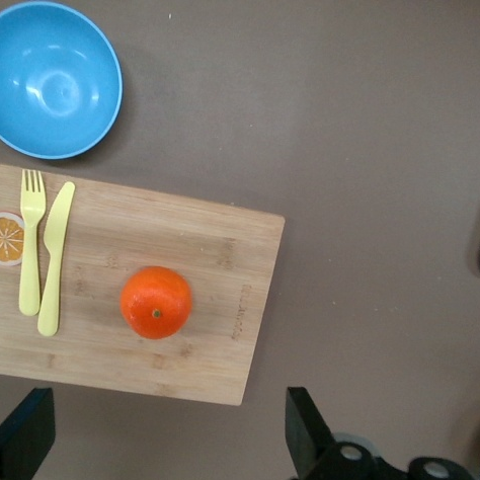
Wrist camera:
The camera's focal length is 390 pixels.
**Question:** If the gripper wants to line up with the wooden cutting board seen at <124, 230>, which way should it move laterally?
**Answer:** left

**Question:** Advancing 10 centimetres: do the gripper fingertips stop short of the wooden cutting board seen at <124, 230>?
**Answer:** yes

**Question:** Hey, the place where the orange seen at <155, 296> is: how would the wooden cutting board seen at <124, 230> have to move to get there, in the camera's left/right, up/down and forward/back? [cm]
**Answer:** 3.8 centimetres right, 6.7 centimetres down, 3.8 centimetres back

